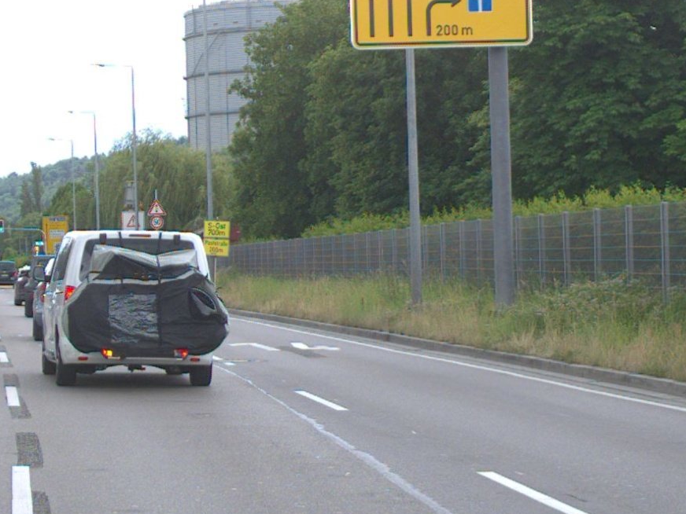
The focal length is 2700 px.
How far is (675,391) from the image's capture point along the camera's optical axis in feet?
99.6

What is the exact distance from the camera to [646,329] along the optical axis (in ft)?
115

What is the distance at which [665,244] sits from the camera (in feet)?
135

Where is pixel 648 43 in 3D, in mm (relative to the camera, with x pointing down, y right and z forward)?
(-5710, 8212, 73250)

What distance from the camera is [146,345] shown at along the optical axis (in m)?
29.7

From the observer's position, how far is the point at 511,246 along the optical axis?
5555 cm

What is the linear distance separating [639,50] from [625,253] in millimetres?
30153

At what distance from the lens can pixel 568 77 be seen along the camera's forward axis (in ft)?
244

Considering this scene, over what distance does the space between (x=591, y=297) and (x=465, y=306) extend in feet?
28.4

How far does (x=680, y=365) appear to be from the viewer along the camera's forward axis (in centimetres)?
3156

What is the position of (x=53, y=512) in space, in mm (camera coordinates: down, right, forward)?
(1512, -1726, 15974)

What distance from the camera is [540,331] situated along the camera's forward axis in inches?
1630

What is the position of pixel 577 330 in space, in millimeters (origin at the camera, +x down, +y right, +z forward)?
(1040, 3320, 38528)

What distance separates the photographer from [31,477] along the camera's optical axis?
1863 cm
